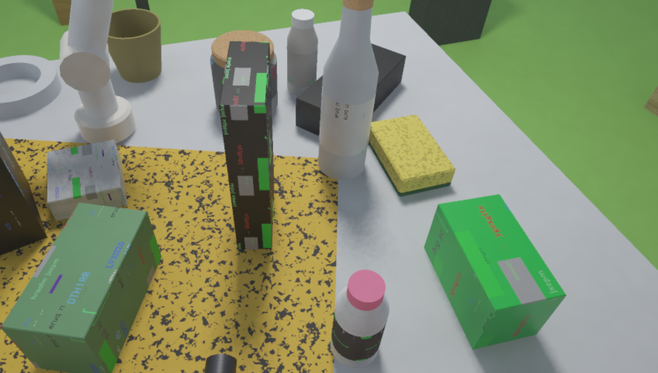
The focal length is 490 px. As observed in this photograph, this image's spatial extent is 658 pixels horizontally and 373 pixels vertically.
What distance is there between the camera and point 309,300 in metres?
0.493

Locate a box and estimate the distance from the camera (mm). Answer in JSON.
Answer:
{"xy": [84, 178], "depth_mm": 546}

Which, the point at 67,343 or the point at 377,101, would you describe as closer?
the point at 67,343

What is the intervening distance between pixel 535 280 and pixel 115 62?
61.7cm

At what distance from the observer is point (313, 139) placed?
66.2 centimetres

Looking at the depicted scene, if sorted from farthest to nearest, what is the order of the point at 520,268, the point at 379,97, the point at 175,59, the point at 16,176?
the point at 175,59
the point at 379,97
the point at 16,176
the point at 520,268

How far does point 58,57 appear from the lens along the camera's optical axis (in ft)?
6.612

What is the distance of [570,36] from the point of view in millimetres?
2384

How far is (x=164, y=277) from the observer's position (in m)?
0.501

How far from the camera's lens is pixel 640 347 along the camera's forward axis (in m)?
0.479

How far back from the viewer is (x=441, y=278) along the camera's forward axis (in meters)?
0.511

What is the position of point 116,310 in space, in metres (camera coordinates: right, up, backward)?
(-0.183, -0.107, -0.424)

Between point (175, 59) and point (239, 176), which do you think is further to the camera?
point (175, 59)

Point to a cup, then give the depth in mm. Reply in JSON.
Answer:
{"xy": [136, 51], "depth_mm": 681}

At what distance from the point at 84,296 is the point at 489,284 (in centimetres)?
34.0

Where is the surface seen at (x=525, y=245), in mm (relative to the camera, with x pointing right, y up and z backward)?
(185, -56, -462)

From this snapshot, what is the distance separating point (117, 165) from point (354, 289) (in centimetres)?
33.3

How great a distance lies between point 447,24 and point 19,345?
211.5 centimetres

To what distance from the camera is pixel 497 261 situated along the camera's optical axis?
0.448 m

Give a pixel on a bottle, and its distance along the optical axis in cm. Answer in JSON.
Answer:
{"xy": [302, 52], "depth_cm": 67.4}
